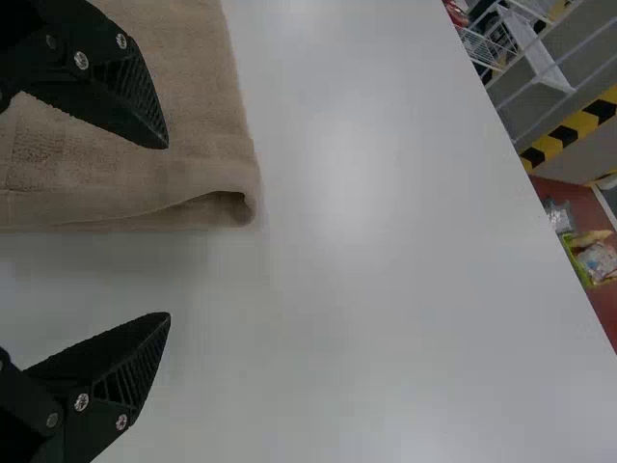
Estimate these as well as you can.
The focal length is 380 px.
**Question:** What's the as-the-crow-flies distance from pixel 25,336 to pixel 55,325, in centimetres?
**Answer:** Around 1.3 cm.

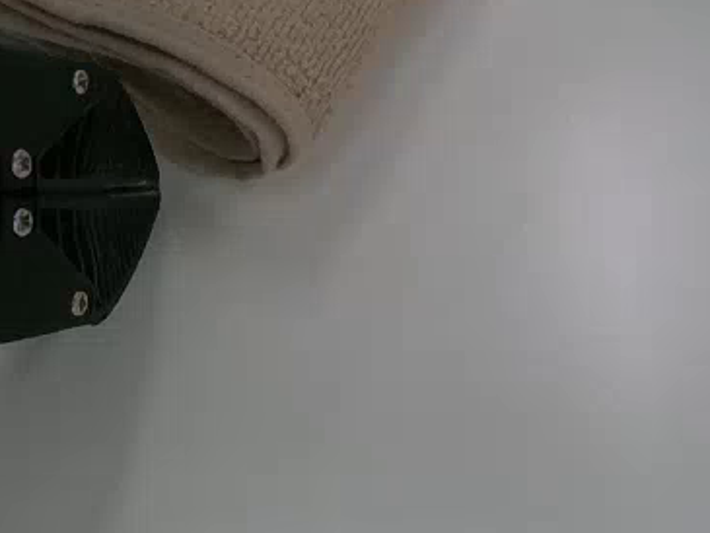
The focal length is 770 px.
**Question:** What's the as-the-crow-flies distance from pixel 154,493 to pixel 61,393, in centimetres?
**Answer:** Around 3.2 cm.

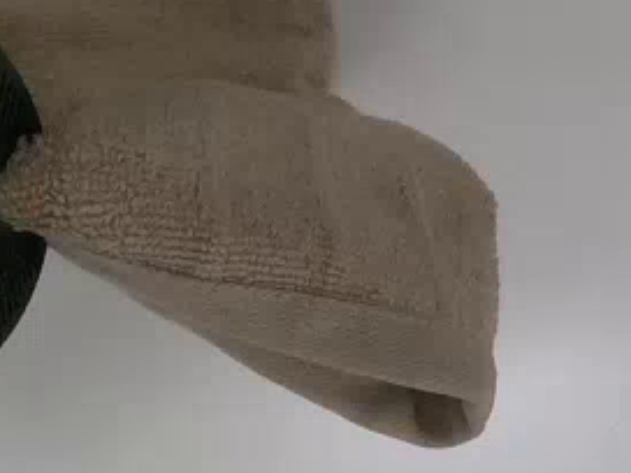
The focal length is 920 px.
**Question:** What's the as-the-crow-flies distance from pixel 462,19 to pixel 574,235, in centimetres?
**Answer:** Around 12.5 cm.

